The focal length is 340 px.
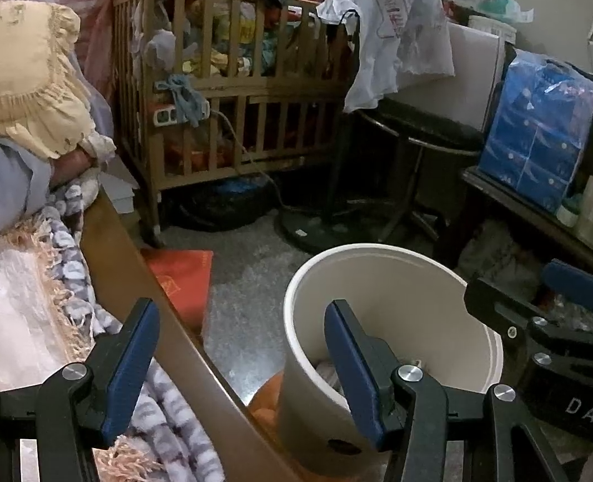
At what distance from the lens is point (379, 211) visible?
1405mm

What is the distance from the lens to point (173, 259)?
89.4 centimetres

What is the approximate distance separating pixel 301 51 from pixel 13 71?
96.1 centimetres

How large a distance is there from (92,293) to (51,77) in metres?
0.30

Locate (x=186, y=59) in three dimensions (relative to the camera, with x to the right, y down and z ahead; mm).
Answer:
(-299, -517, 839)

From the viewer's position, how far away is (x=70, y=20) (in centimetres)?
44.9

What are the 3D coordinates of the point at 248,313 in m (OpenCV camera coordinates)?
(-0.131, 0.204, 0.939)

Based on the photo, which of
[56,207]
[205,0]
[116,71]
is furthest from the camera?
[116,71]

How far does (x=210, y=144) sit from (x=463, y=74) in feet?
2.89

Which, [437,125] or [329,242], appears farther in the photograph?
[329,242]

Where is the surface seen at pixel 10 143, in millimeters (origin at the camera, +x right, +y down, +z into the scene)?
(-341, -117, 294)

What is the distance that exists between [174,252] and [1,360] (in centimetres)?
71.0

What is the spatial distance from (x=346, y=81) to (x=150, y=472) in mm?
1347

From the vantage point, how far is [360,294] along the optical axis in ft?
1.61

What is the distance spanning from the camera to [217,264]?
1.08m

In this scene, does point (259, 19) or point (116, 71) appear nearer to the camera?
point (259, 19)

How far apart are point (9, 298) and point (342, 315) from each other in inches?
13.71

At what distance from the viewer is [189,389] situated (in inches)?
9.93

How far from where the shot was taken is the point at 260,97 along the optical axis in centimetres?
104.5

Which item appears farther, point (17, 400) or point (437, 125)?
point (437, 125)

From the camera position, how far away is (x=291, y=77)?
1.07m

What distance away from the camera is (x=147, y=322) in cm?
10.1

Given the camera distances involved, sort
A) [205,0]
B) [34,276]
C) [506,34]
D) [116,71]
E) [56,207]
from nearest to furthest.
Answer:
[34,276] → [56,207] → [205,0] → [506,34] → [116,71]
